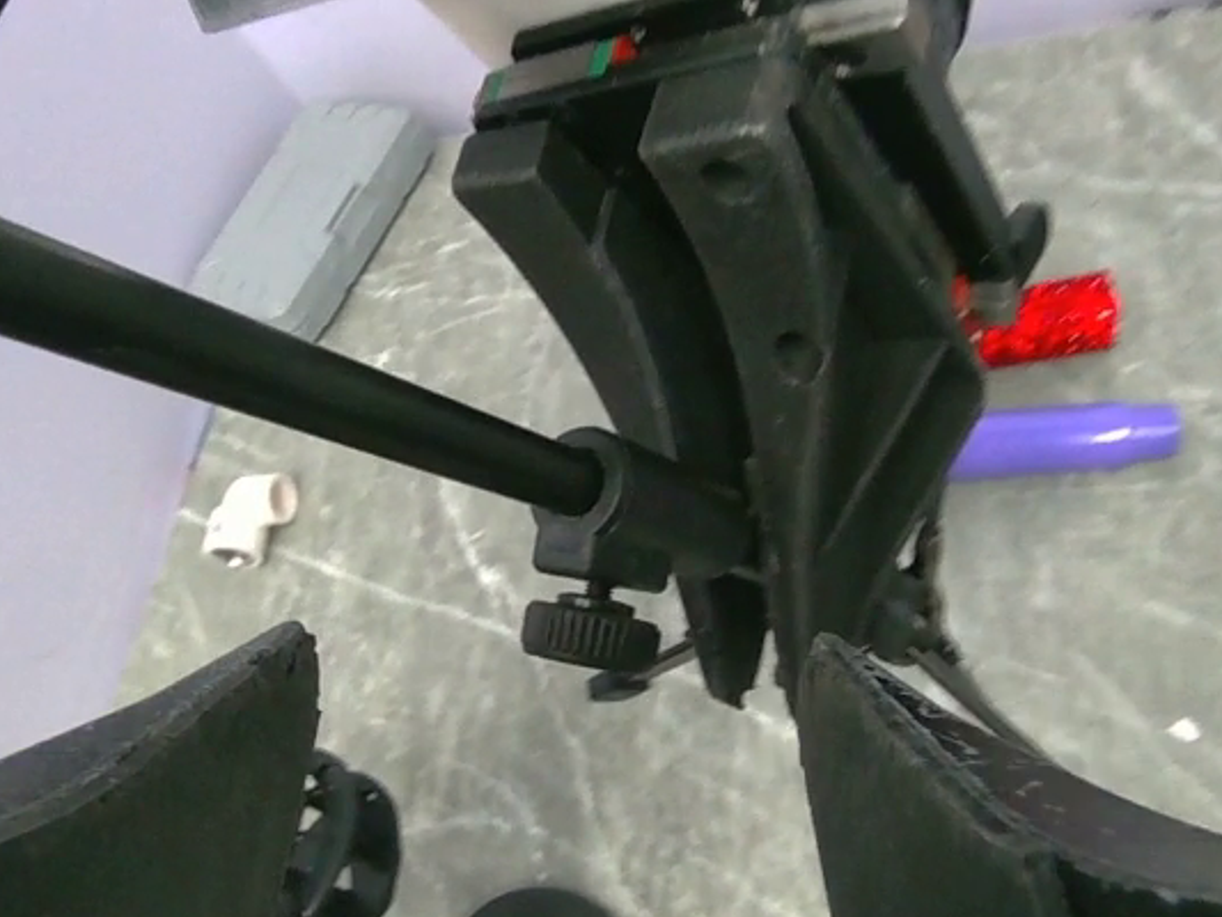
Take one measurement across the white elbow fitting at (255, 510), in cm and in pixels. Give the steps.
True span ≈ 6.9 cm
Edges: (220, 561), (280, 475)
Span in the image = √((280 - 220)² + (561 - 475)²) = 105 px
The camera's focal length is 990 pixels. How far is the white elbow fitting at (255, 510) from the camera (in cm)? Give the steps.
Distance from the camera = focal length · true span / span in the image = 990 · 6.9 / 105 = 65.1 cm
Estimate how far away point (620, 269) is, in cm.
16.8
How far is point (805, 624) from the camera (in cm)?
18.6
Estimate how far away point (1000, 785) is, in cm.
8.8
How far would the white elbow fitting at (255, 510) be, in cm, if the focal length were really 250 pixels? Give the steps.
Distance from the camera = focal length · true span / span in the image = 250 · 6.9 / 105 = 16.4 cm
